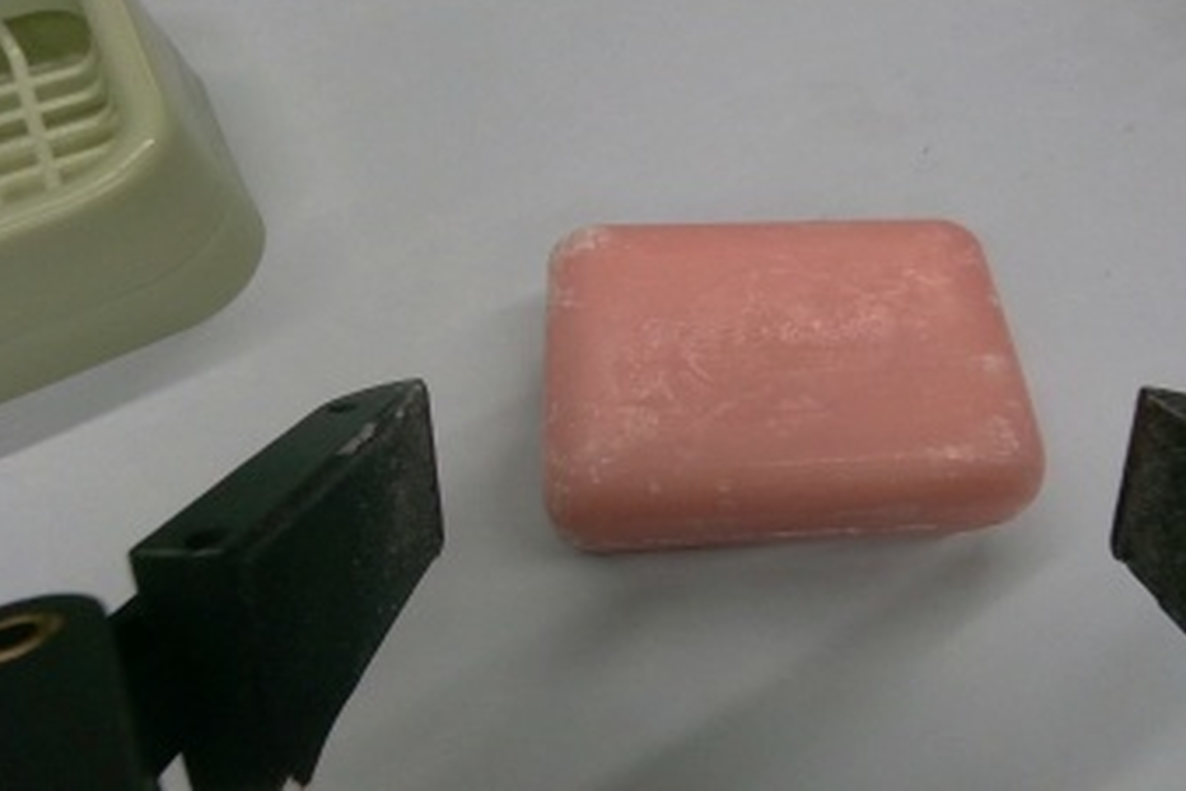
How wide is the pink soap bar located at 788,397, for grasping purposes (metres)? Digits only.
0.052
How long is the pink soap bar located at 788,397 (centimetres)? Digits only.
7.4
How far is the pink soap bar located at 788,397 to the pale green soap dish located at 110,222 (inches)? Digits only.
4.6
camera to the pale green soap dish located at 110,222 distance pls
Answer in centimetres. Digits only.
12.6
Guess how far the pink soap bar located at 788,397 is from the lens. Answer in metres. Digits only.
0.115
